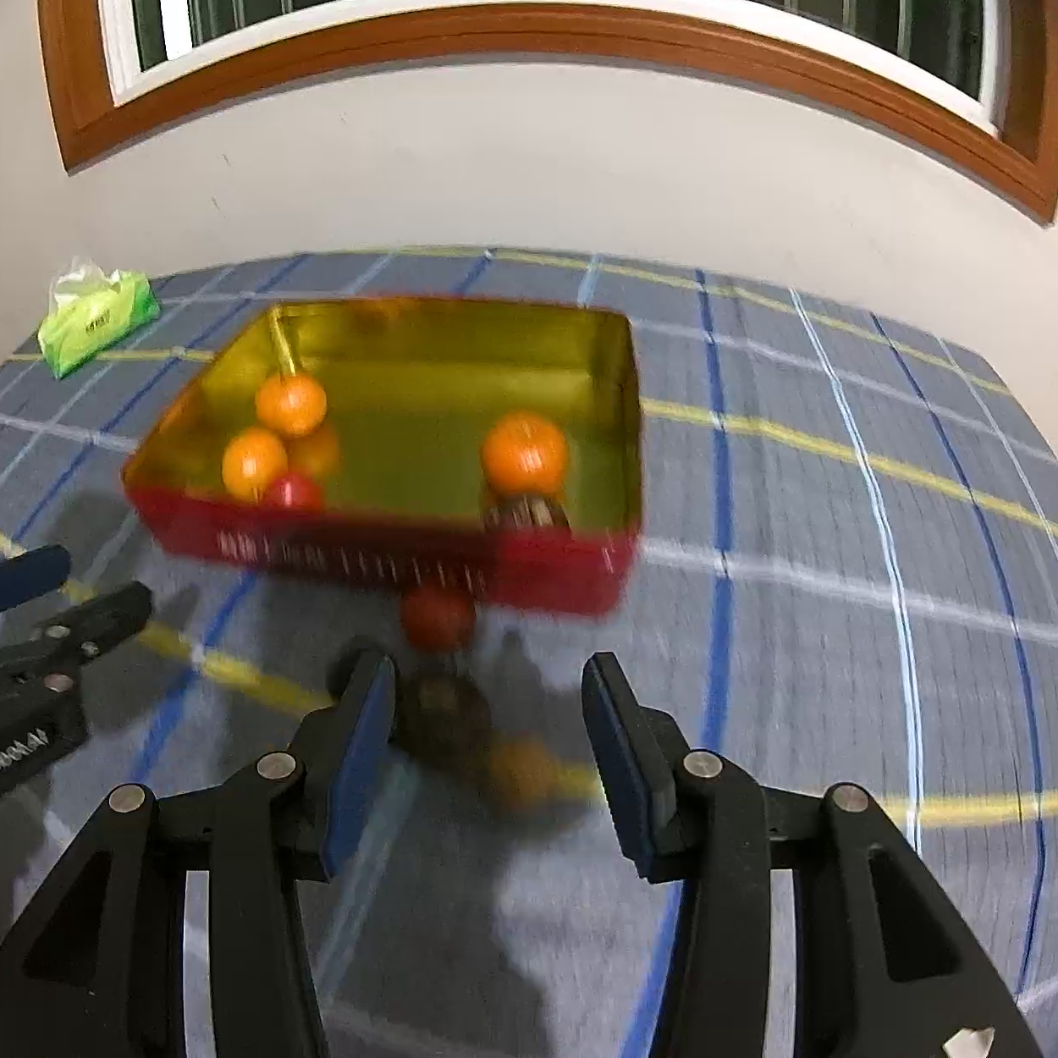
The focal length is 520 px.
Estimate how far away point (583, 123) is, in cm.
45.3
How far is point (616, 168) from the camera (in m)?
0.487
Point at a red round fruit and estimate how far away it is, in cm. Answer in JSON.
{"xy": [436, 616], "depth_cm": 18.8}
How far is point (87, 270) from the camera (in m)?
0.370
